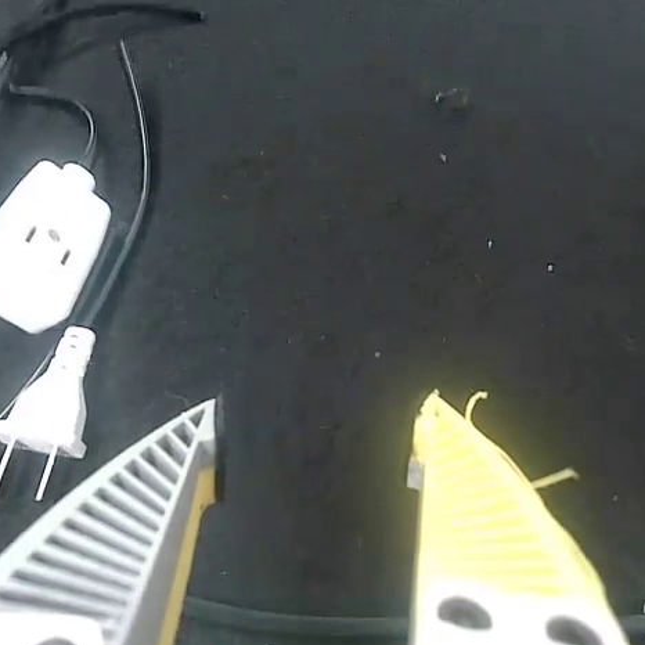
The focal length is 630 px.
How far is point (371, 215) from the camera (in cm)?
24.2
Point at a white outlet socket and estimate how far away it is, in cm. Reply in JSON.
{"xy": [35, 247], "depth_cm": 19.0}
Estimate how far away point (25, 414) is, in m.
0.177
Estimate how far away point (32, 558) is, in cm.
8.4
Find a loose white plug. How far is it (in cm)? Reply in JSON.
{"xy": [46, 414], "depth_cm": 17.7}
